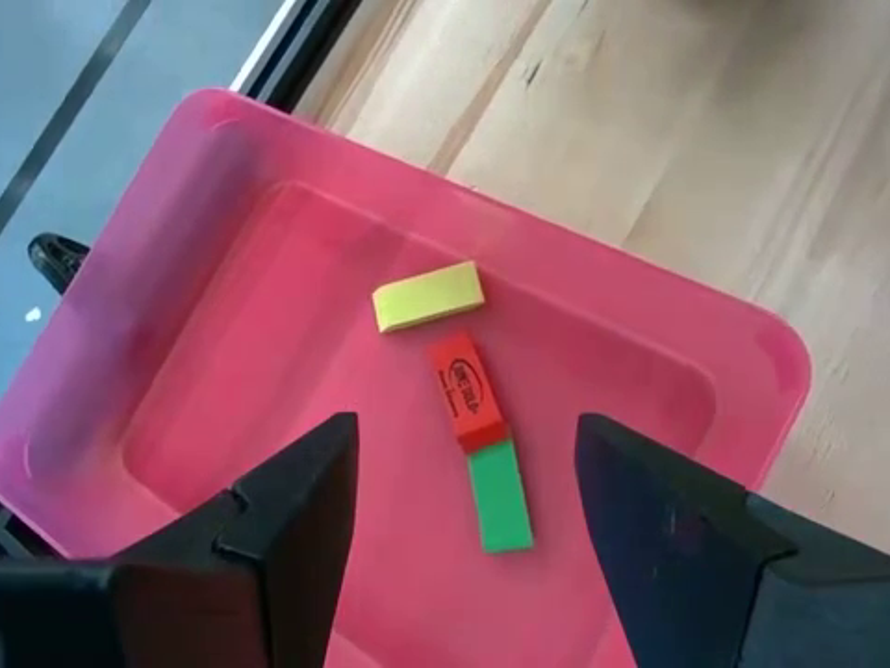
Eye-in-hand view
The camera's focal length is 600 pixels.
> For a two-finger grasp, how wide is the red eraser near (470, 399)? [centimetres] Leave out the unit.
1.9
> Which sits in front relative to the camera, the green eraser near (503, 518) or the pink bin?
green eraser
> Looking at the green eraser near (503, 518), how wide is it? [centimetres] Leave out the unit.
1.9
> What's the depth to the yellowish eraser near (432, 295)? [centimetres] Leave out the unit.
26.7
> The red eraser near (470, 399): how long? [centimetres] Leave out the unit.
4.8
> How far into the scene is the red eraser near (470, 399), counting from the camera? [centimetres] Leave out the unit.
24.7
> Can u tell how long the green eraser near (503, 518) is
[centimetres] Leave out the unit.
4.1
